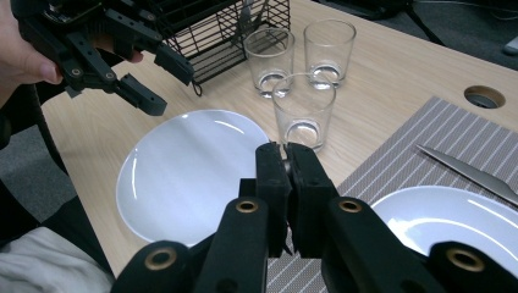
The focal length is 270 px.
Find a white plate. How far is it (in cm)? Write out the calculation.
Location: (187, 162)
Edges: (139, 236), (231, 112)
Span in pixels = sqrt((231 - 139)^2 + (236 - 112)^2) = 154 px
Actual span: about 20.0 cm
Depth = focal length * actual span / span in pixels = 270 * 20.0 / 154 = 35.1 cm
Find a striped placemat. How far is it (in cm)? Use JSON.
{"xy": [442, 127], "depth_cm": 35.7}
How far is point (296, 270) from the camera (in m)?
0.270
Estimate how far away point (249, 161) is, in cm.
35.0
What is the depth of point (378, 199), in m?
0.306
